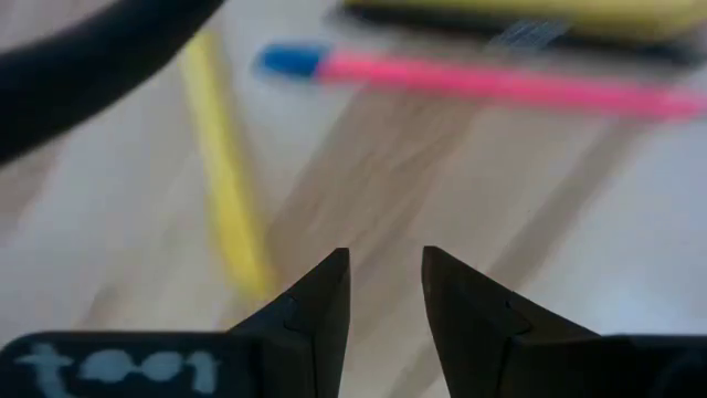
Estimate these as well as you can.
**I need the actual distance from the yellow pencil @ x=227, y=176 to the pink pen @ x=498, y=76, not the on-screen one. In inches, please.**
4.5

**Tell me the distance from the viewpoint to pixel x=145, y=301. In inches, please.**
6.2

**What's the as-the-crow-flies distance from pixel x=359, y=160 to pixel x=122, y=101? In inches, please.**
3.9

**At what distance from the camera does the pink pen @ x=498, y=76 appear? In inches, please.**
5.4

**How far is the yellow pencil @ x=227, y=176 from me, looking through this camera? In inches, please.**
5.7

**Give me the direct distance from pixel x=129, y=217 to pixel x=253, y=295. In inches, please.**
2.4

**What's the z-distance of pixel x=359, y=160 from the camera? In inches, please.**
5.7

